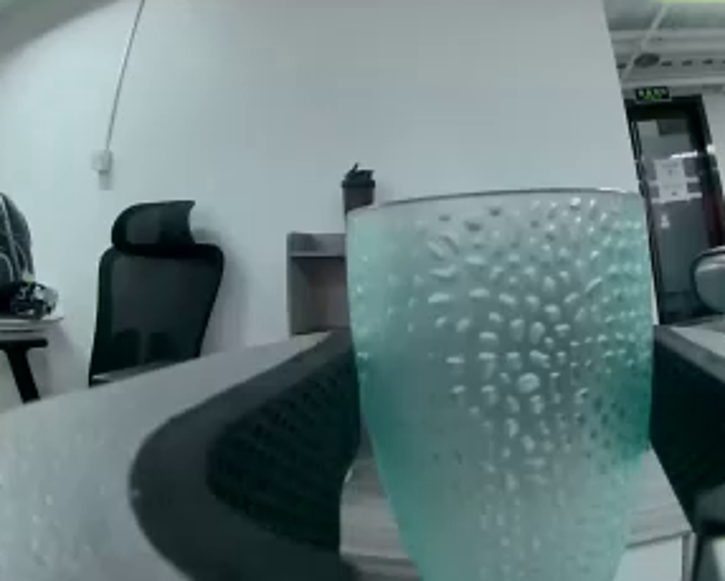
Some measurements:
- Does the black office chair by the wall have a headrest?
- Yes, it does
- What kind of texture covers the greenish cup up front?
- Raised, droplet-like bumps
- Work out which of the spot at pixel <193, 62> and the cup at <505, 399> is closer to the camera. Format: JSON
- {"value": "cup at <505, 399>"}
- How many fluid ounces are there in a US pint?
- 16 fluid ounces
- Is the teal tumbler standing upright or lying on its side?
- Standing upright
